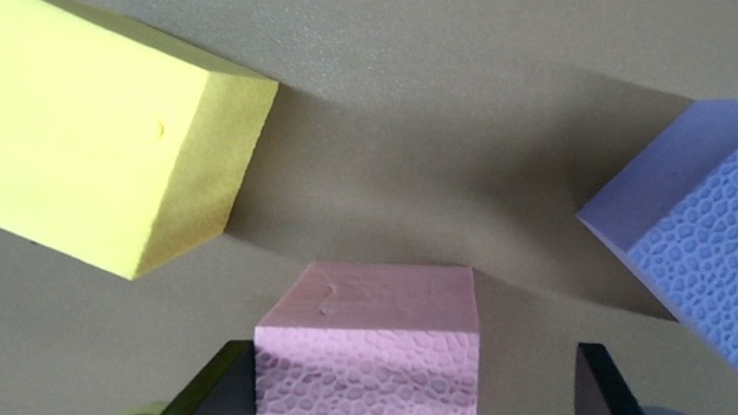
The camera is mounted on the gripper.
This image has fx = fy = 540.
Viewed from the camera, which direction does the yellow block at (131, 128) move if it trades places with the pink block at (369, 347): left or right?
right
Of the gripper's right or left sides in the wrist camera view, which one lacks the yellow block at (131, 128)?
right
